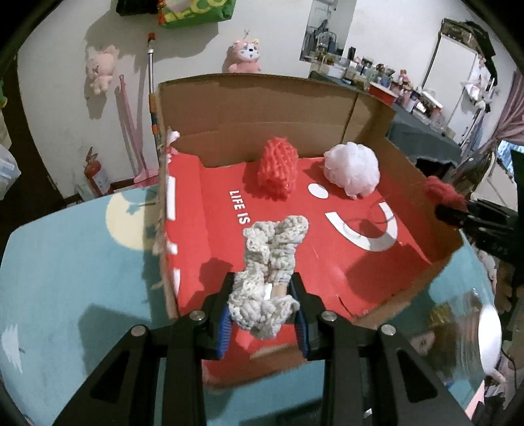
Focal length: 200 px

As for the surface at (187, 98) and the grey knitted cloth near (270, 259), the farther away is the surface at (187, 98).
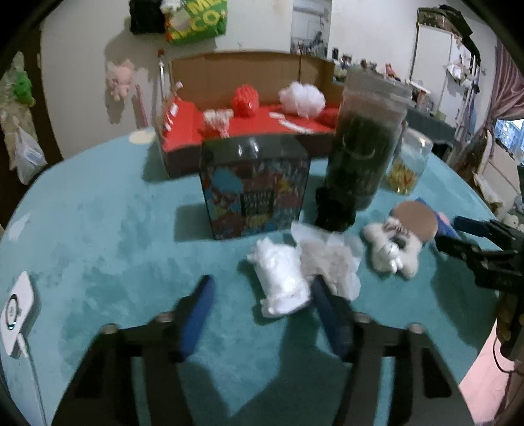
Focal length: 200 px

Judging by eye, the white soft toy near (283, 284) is 109 millimetres from the camera.
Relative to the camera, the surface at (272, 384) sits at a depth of 86 millimetres.
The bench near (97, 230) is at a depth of 152 millimetres.
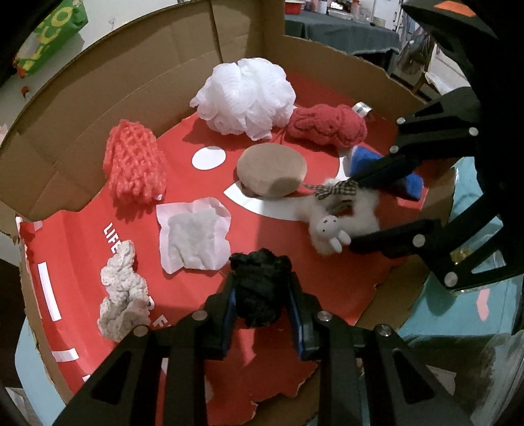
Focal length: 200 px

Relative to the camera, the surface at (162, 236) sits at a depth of 127 millimetres.
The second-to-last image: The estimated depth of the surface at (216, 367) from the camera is 91 millimetres.
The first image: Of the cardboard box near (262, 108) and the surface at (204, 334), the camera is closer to the surface at (204, 334).
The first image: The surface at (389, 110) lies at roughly 252 millimetres from the camera.
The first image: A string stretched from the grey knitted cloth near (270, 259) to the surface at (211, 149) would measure 203 millimetres.
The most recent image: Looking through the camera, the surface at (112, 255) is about 141 millimetres away.
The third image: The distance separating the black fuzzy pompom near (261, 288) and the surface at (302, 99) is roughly 215 millimetres.
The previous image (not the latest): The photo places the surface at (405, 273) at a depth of 129 millimetres.
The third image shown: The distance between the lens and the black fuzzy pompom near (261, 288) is 96 millimetres.
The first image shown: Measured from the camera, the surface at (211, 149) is 255 millimetres away.
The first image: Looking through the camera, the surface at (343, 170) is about 258 millimetres away.
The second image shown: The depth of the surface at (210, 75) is 315 millimetres.
